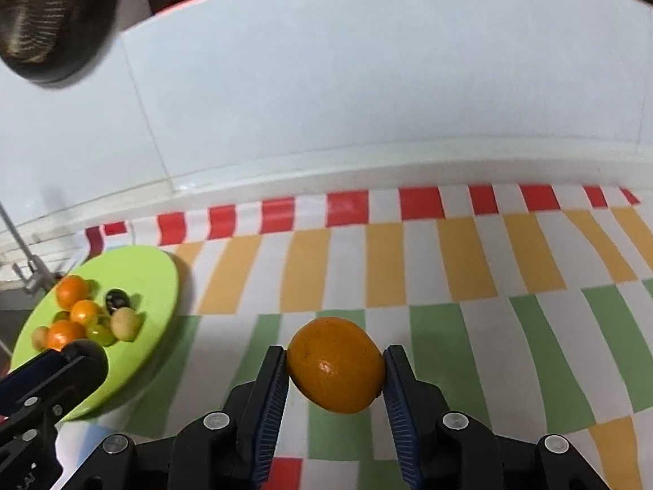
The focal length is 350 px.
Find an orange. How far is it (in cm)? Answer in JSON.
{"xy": [334, 363], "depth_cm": 10.2}
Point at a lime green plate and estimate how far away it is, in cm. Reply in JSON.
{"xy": [146, 272], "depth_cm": 31.4}
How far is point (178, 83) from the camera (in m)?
0.295
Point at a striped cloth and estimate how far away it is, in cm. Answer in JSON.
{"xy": [541, 303], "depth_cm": 23.0}
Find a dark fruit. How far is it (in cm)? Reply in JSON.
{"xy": [115, 300], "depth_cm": 26.8}
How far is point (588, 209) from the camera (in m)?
0.299
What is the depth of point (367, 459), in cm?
17.0
